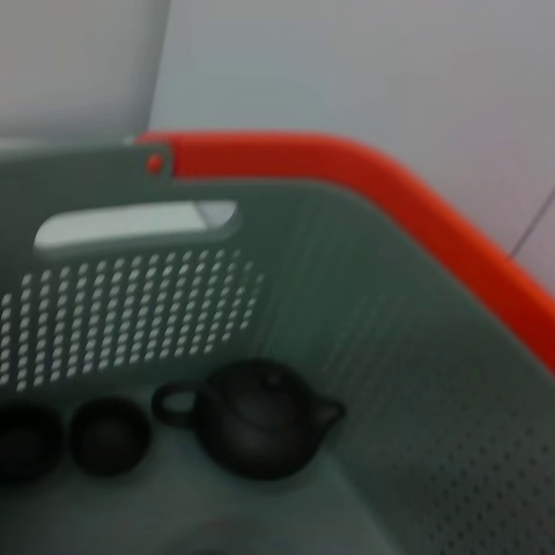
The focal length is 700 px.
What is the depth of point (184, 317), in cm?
42.1
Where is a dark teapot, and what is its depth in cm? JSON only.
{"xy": [261, 422], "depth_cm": 41.2}
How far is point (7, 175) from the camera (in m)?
0.290
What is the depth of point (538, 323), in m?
0.328
